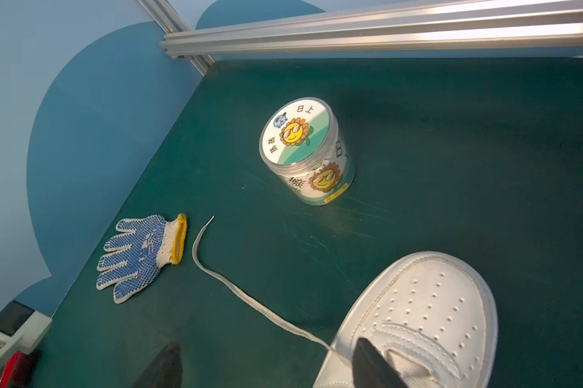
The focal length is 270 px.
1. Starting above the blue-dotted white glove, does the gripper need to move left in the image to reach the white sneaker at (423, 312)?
no
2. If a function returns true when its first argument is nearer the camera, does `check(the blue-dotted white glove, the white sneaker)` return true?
no
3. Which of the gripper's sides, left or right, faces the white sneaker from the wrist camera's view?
right
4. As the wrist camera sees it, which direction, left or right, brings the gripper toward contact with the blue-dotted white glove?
left
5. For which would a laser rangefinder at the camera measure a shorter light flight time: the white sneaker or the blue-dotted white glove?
the white sneaker
